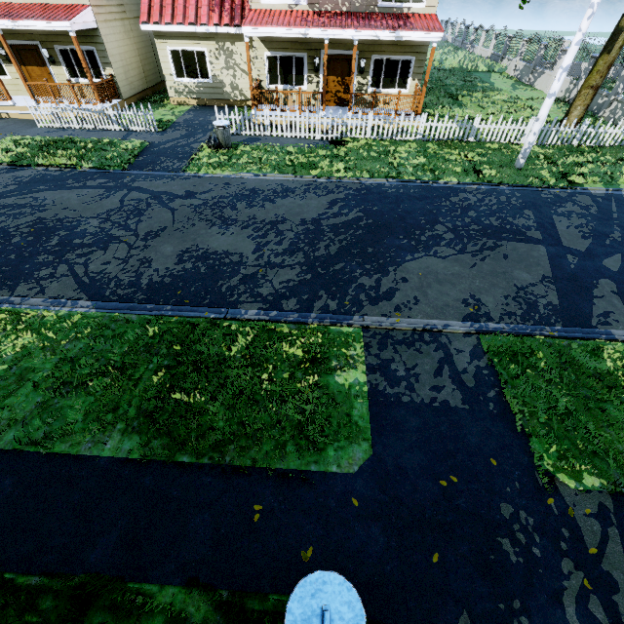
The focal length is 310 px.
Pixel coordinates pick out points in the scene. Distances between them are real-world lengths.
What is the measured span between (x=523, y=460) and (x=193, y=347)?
17.8ft

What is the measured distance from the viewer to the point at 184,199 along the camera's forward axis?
388 inches

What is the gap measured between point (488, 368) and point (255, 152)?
37.6 ft

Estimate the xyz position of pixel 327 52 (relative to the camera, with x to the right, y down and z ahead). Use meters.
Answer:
(0.63, -10.86, 13.04)

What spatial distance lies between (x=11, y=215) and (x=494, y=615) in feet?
43.7

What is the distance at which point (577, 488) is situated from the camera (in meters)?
4.09

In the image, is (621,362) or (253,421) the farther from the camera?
(621,362)

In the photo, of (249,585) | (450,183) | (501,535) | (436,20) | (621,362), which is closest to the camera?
(249,585)

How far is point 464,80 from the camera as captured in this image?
2320 centimetres

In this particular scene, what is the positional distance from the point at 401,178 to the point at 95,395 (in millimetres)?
10908

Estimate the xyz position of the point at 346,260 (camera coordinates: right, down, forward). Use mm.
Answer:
(857, -1267, 7723)

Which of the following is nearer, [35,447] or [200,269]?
[35,447]

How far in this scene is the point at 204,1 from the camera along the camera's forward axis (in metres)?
14.3

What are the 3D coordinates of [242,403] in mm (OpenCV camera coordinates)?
(-1086, 1420, 4859)

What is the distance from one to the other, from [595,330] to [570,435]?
9.47 ft

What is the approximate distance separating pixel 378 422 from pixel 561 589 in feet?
8.30

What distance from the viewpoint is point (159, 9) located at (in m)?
14.3

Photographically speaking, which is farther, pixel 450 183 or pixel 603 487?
pixel 450 183

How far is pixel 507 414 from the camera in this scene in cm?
483

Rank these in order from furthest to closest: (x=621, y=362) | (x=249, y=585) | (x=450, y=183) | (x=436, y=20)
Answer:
(x=436, y=20) > (x=450, y=183) > (x=621, y=362) > (x=249, y=585)

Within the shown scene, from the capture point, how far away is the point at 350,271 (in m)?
7.43

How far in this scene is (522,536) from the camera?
3.71 metres

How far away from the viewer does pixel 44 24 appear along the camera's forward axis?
12.8 metres
